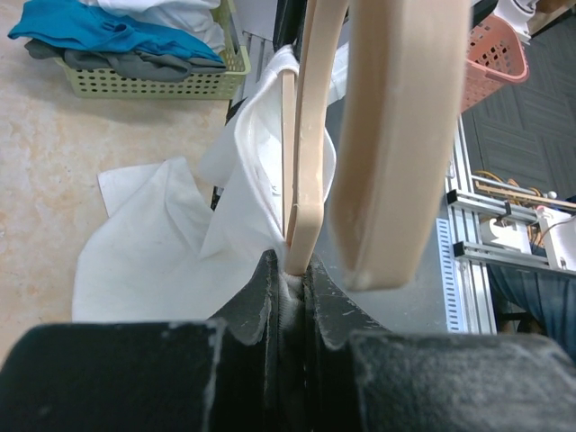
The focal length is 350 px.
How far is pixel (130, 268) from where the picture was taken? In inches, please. 20.1 in.
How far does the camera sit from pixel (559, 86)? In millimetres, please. 3275 mm.
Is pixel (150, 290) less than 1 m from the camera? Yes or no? Yes.
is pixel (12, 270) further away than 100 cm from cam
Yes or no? No.
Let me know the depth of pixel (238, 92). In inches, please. 27.3 in.
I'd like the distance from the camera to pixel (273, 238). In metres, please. 0.143 m.
